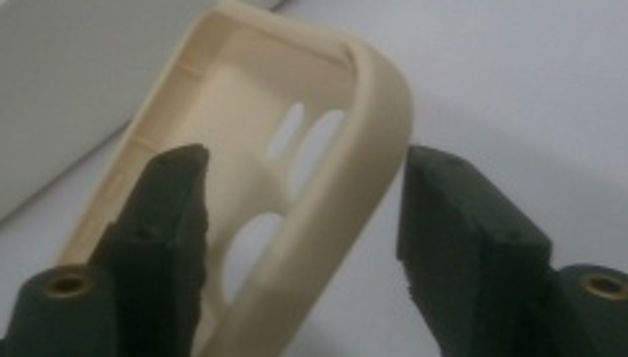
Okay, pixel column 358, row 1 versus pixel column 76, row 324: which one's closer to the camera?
pixel column 76, row 324

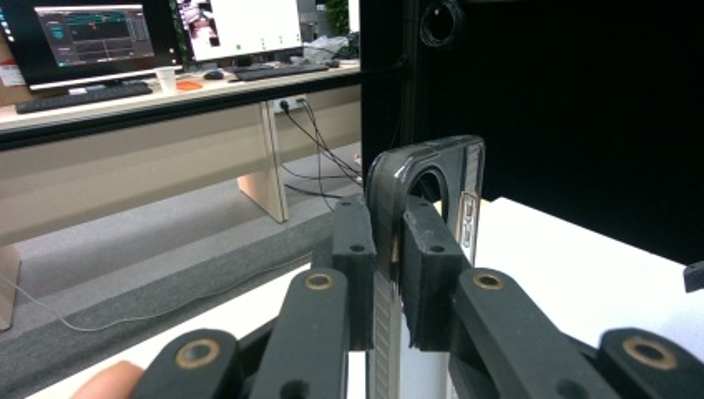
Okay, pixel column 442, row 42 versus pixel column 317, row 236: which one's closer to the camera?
pixel column 442, row 42

